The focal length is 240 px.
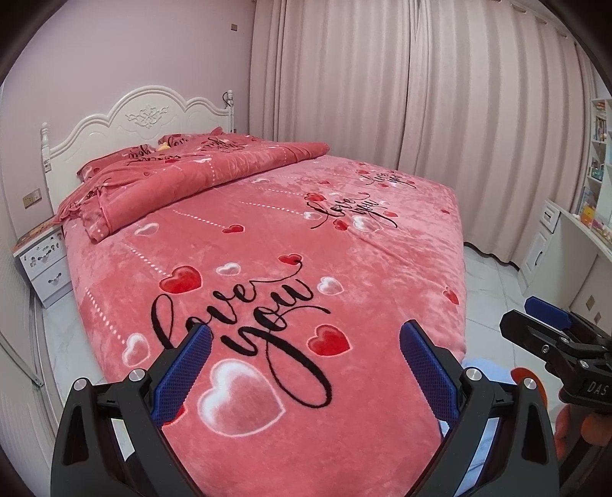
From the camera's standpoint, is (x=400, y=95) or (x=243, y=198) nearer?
(x=243, y=198)

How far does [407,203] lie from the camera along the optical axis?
0.879 meters

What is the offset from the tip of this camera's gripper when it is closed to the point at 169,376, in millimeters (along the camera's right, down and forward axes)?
(-48, 6, -62)

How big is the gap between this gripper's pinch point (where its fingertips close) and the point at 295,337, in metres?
0.214

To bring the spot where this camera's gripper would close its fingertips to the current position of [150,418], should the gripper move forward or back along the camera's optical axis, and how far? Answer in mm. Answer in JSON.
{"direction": "back", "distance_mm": 84}

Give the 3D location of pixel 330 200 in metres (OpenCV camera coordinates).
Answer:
(0.098, -0.233, 0.843)

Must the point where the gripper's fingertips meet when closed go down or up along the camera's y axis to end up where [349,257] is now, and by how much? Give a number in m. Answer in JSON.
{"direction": "up", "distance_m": 0.048}

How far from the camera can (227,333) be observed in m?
0.326

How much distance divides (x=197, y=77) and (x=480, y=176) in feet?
8.463

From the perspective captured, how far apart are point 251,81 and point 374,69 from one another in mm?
1296

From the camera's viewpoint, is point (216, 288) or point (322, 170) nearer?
point (216, 288)

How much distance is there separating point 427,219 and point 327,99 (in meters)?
1.612

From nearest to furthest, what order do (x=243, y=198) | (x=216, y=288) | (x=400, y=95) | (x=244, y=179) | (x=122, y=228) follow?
(x=216, y=288) < (x=122, y=228) < (x=243, y=198) < (x=244, y=179) < (x=400, y=95)

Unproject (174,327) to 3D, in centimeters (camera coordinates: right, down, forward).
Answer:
(-20.4, 10.1, 32.2)

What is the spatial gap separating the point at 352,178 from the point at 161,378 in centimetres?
120.2

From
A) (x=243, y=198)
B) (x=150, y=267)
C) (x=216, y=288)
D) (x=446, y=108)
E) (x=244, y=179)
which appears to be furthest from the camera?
(x=446, y=108)

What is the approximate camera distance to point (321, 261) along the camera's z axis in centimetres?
49.4

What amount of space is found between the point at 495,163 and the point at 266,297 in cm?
194.3

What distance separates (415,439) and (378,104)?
2.054m

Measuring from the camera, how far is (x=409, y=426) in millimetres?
211

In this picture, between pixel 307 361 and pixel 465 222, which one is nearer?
pixel 307 361

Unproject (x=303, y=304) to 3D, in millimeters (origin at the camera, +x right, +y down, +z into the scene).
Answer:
(-1, 68, 388)

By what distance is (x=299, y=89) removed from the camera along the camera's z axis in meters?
1.750

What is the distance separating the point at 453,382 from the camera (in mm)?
63

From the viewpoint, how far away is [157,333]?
12.06 inches

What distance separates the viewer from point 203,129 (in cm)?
184.6

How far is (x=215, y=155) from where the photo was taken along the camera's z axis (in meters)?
0.949
